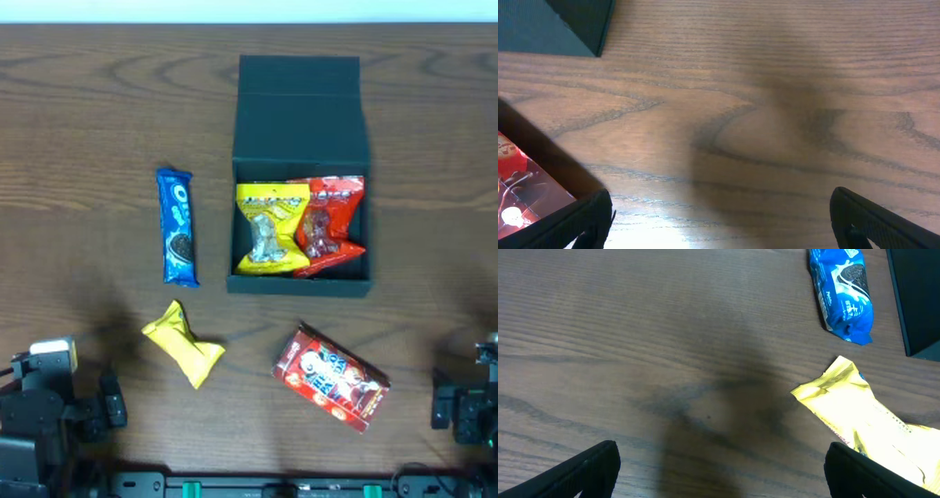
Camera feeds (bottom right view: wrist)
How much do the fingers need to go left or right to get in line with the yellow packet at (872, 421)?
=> right: 4.6 inches
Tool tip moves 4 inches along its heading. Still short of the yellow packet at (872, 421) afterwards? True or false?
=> false
